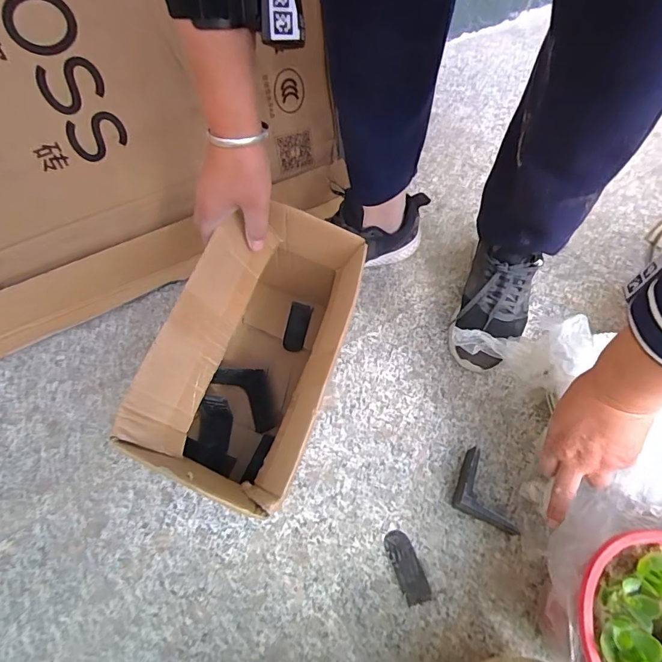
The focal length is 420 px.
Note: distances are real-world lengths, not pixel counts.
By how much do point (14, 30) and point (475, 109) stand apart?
813 millimetres

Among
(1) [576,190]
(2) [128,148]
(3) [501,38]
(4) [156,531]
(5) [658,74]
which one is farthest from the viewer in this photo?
(3) [501,38]

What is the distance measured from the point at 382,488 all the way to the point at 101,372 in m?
0.41

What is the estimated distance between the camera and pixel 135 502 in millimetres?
514

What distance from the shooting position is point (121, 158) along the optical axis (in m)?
0.59

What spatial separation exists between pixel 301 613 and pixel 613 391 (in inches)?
15.45

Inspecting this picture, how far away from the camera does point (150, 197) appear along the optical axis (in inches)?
24.92

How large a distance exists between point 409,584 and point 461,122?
85.1cm

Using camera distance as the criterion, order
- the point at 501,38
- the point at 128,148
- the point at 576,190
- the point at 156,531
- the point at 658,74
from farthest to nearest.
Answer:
1. the point at 501,38
2. the point at 128,148
3. the point at 156,531
4. the point at 576,190
5. the point at 658,74

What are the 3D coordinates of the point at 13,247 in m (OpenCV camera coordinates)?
(-0.438, -0.115, 0.583)

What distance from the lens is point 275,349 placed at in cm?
58.7

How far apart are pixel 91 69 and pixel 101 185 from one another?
0.15m

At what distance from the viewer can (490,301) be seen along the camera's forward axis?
0.60 meters

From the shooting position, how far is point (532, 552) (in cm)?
50.3

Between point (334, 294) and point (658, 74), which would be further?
point (334, 294)

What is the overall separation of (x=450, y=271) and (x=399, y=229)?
0.404ft

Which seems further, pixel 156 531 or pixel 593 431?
pixel 156 531

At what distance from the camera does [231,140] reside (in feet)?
1.24

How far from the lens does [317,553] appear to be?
1.626 feet

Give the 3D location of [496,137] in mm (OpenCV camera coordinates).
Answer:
(341, -399, 871)

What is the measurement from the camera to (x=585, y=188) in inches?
17.45

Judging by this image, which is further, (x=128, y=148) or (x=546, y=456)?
(x=128, y=148)

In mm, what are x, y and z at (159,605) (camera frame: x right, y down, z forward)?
(-189, 302, 465)
